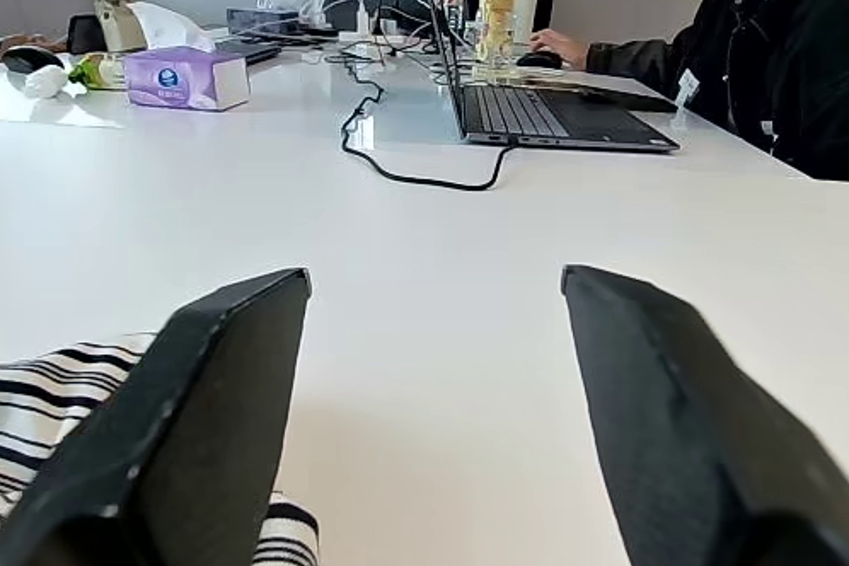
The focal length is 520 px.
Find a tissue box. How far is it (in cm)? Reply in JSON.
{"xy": [166, 77], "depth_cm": 67.5}
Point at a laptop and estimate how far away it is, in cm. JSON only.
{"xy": [496, 115], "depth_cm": 72.1}
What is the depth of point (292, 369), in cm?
9.7
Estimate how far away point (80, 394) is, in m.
0.168
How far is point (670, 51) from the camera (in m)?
1.079
